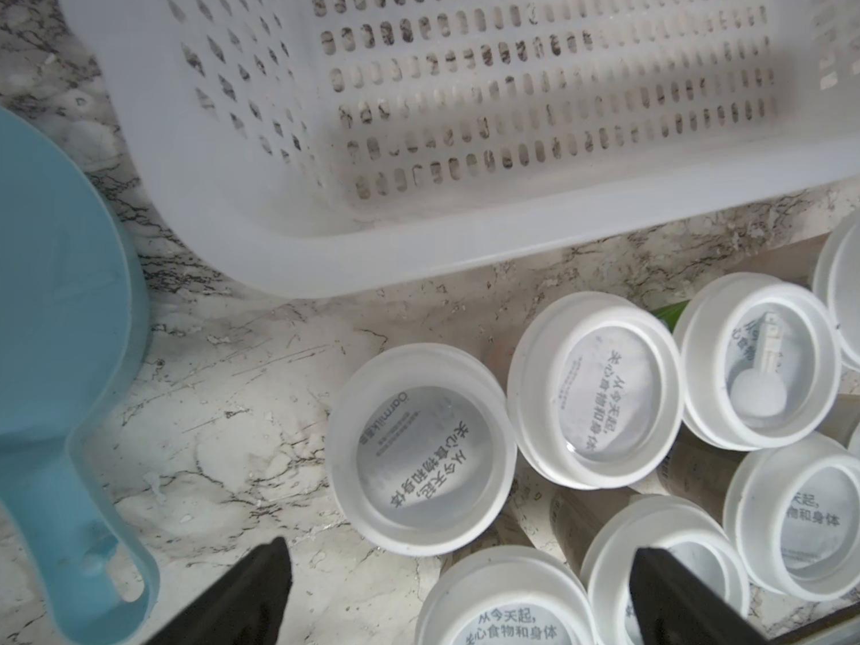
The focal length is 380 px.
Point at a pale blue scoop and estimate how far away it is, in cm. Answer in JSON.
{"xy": [12, 295], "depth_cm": 16.8}
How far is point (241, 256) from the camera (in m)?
0.09
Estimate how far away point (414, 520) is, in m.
0.14
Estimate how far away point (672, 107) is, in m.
0.22
